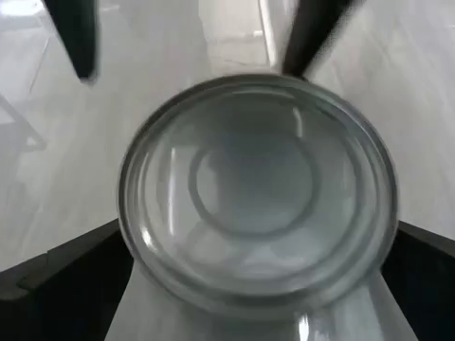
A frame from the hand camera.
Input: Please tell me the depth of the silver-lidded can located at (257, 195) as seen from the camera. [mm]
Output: around 92 mm
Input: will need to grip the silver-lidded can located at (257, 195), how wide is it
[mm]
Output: around 81 mm
